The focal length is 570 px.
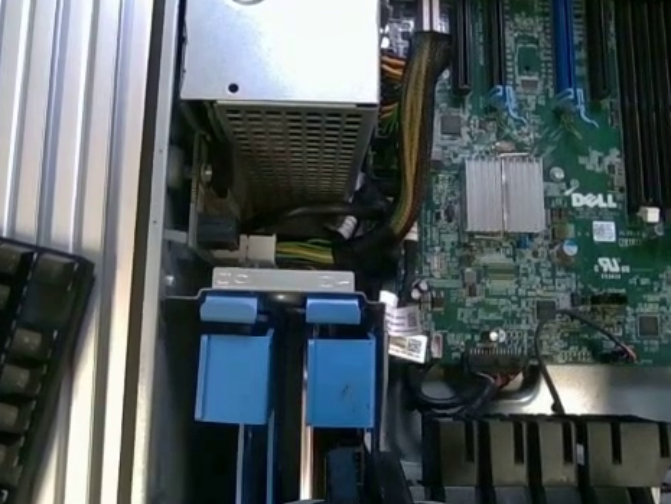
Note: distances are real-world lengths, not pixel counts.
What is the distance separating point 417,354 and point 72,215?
0.223 m

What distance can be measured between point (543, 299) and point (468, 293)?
41mm

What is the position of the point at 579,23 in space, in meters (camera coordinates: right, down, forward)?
(0.146, -0.136, 0.341)

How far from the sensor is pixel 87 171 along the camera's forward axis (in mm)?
341

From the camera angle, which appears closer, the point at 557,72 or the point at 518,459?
the point at 518,459

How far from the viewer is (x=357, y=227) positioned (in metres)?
0.319

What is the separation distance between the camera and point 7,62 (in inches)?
13.72

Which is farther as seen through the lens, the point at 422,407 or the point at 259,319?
the point at 422,407

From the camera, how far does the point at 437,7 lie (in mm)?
330

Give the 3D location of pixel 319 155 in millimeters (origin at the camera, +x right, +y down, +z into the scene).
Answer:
(-6, -38, 221)

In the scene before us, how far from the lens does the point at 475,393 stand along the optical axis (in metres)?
0.298

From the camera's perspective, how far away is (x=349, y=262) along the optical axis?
249mm

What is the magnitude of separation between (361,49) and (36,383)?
0.781 feet

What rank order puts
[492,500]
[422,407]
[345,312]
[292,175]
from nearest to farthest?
1. [345,312]
2. [492,500]
3. [292,175]
4. [422,407]

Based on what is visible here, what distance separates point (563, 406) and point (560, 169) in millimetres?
132

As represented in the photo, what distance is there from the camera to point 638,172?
326 mm

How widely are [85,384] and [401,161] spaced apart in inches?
8.69

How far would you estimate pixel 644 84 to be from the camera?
0.336m

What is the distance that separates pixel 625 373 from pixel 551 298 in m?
0.061

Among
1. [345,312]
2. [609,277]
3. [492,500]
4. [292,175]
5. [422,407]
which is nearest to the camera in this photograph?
[345,312]

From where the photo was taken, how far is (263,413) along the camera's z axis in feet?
0.554

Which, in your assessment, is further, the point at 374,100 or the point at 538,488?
the point at 538,488

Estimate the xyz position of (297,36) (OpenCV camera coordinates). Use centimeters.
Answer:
(-1.2, -6.8, 17.8)
